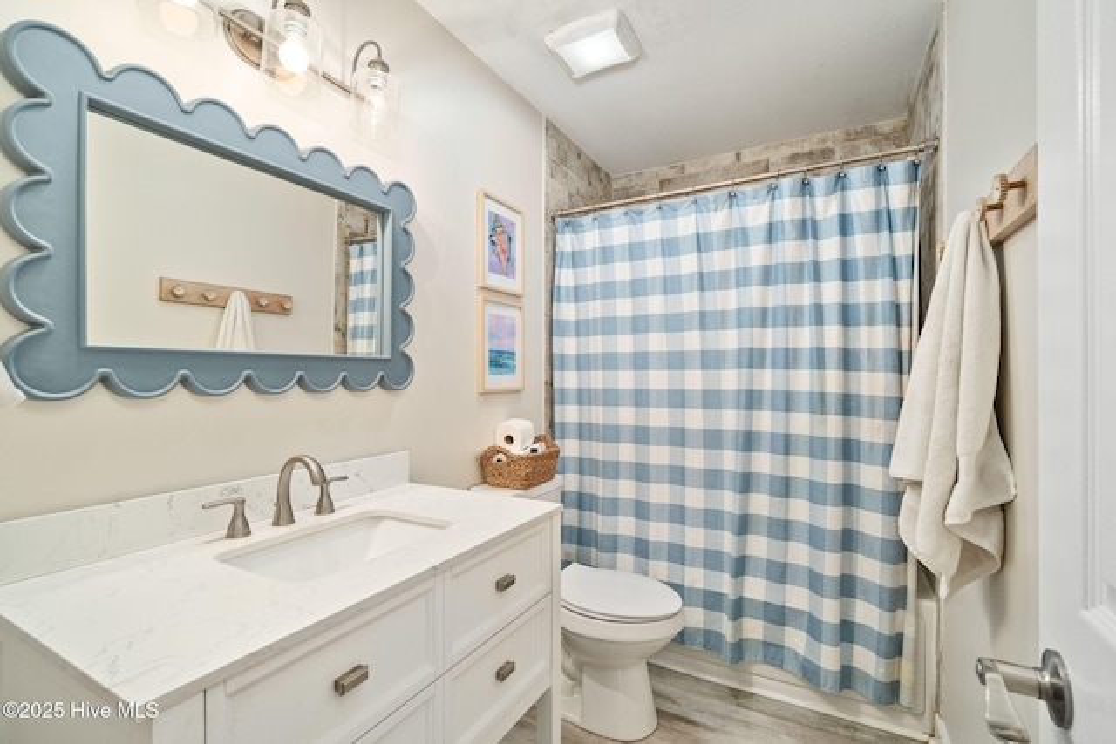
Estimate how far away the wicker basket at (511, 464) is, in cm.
183.3
